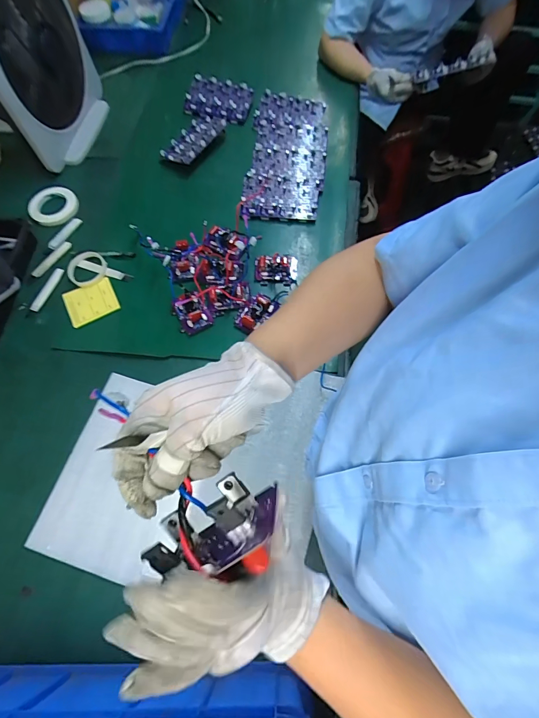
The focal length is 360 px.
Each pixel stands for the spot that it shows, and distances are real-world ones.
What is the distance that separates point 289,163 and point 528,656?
102.5cm

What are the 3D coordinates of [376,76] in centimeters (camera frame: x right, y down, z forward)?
(30.1, -79.8, 101.8)

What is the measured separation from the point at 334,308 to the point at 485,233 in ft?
0.411

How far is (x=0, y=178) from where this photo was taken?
113.9 centimetres

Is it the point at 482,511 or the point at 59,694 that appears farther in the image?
the point at 59,694

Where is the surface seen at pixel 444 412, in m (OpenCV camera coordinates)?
(0.112, 0.035, 0.232)

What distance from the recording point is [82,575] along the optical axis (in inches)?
24.44

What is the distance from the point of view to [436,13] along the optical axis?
1.087 m

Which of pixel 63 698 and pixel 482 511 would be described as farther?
pixel 63 698

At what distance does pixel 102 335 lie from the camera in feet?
2.609

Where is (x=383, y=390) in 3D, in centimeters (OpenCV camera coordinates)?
(9.0, 2.5, 28.4)

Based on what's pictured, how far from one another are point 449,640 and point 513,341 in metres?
0.177

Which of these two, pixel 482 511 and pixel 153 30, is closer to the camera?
pixel 482 511

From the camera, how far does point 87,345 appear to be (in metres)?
0.790

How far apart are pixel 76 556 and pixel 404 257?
0.703 meters

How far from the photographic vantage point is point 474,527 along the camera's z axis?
200 mm

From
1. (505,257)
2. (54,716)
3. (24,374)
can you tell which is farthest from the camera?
(24,374)

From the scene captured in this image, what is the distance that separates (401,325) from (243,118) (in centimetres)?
102.2

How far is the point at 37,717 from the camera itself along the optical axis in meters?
0.435

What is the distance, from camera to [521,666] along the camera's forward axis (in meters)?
0.181

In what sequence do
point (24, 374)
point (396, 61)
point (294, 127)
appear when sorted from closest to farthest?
1. point (24, 374)
2. point (294, 127)
3. point (396, 61)

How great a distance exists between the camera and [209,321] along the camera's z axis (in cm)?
80.1

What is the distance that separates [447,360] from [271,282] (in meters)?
0.644
